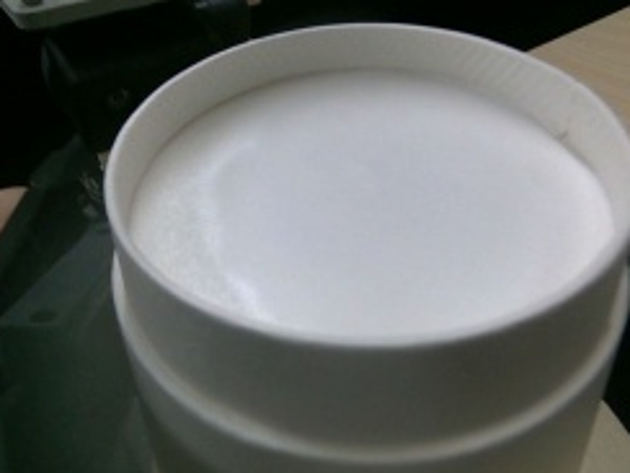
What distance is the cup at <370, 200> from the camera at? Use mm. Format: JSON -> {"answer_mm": 71}
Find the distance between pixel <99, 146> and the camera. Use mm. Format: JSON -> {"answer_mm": 154}
